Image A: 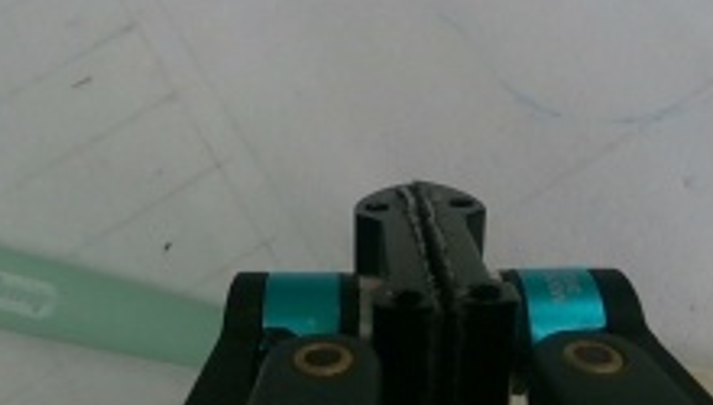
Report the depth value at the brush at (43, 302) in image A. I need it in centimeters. roughly 13.6 centimetres
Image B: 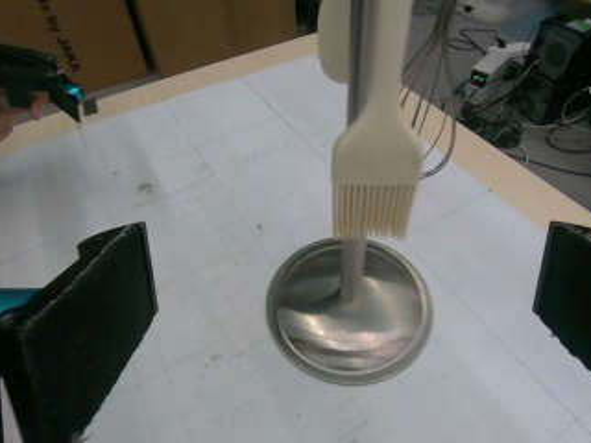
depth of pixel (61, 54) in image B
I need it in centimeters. roughly 171.7 centimetres
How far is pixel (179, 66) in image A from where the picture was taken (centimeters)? roughly 15.4 centimetres
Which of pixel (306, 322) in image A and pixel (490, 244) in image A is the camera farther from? pixel (490, 244) in image A
